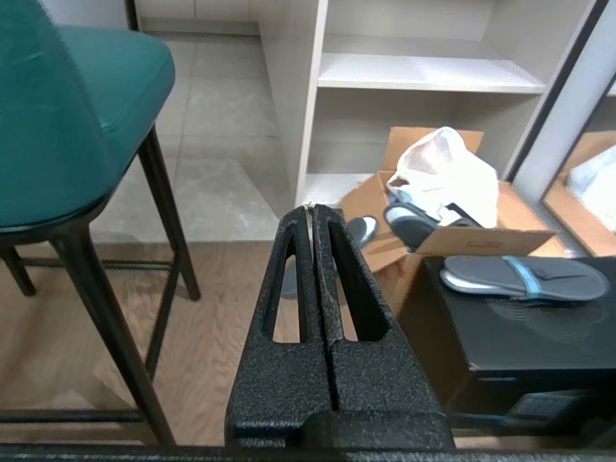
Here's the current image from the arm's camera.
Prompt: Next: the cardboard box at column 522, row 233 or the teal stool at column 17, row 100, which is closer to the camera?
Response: teal stool

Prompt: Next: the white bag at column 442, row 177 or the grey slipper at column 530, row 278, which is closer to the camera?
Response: grey slipper

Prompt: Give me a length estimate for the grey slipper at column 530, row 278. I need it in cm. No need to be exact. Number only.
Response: 29

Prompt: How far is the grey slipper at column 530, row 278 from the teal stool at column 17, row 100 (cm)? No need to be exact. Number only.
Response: 78

